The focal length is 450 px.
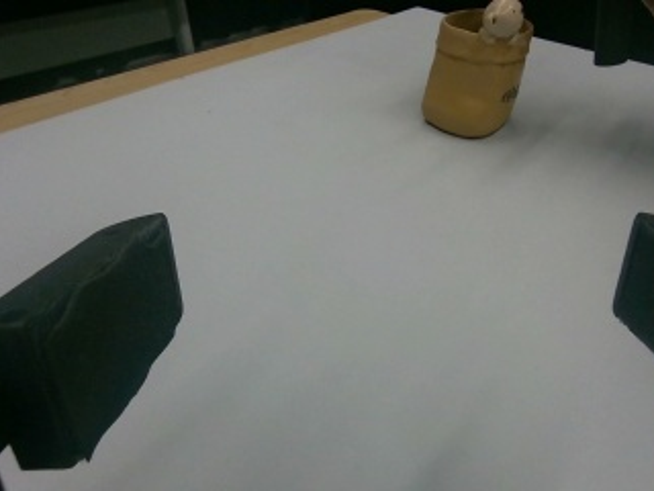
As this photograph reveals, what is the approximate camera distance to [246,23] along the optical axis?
1897 mm

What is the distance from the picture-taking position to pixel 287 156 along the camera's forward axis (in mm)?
332

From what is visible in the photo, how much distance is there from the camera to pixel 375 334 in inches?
8.34

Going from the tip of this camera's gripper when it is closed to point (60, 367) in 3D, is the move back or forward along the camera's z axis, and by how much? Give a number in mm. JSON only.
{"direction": "back", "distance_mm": 50}

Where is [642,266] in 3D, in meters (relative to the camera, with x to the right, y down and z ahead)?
(0.056, 0.004, 0.074)

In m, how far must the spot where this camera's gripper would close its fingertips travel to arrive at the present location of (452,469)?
0.103

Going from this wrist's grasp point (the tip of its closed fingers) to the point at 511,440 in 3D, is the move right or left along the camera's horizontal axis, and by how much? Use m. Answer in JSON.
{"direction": "right", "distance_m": 0.054}

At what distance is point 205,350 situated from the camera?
0.678ft

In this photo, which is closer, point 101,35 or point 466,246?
point 466,246

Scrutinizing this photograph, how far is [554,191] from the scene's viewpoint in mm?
301

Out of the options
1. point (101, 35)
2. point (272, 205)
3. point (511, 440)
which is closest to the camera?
point (511, 440)

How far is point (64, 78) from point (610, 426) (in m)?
1.942

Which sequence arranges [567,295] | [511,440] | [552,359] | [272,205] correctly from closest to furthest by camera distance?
[511,440] → [552,359] → [567,295] → [272,205]

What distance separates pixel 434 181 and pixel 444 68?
94mm

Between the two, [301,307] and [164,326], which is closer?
[164,326]

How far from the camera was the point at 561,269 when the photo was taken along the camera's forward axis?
244mm

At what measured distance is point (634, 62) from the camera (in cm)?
49.6

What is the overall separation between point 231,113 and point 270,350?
24.5 cm

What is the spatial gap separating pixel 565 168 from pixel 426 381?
0.223 meters

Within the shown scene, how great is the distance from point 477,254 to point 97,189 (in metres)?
0.244

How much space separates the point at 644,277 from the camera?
0.242 feet

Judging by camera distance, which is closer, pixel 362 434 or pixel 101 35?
pixel 362 434

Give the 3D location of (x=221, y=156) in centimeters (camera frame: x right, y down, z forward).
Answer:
(-7.6, -6.5, 33.2)

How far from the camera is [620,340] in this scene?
0.206 meters

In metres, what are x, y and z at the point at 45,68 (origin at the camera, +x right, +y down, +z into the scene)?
(-0.926, -0.587, 1.549)

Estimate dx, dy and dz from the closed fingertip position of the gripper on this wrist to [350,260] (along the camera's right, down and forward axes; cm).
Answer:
(-0.6, 0.7, 13.9)

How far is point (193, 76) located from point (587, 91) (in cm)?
39.7
